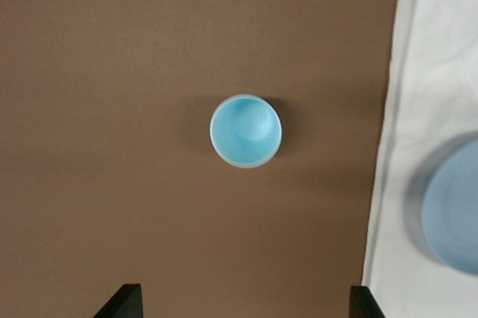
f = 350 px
Q1. Robot self-check: advance 10cm in gripper direction; still short of the point at <246, 131>?
A1. Yes

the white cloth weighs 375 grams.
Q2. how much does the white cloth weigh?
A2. 375 grams

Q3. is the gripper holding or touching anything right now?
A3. no, the gripper is open and isn't holding anything.

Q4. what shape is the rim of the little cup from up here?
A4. its rim looks round, like a circle.

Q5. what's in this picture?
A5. a small light blue cup sits on a brown surface, with a white cloth and part of a pale blue round object on the right and dark gripper tips at the bottom edge.

